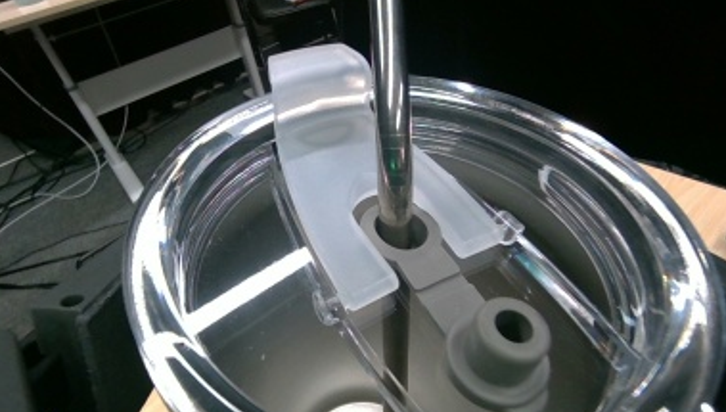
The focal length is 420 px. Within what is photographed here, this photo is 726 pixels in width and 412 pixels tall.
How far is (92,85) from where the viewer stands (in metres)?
1.674

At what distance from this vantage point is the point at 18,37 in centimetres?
148.3

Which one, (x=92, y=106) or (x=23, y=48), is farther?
(x=92, y=106)

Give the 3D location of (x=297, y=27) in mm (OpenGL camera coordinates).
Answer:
(-360, 983, -2288)

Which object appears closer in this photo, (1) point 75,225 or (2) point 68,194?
(1) point 75,225

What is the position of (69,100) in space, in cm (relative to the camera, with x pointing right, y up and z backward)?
(-122.3, 44.0, -170.0)

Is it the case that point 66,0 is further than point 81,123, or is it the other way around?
point 81,123

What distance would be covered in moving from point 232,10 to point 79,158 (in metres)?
0.986

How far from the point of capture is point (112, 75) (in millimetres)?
1707

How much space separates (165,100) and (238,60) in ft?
1.453

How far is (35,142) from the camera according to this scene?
5.807 feet

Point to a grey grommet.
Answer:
(407, 236)

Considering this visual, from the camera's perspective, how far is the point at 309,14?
212.8 centimetres

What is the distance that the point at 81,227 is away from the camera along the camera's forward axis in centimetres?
156.3

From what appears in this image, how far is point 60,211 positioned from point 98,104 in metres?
0.471

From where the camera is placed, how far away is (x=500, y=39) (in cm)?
68.7

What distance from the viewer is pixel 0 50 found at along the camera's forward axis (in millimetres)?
1493

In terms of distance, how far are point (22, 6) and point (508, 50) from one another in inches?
53.97

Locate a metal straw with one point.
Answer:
[389,102]
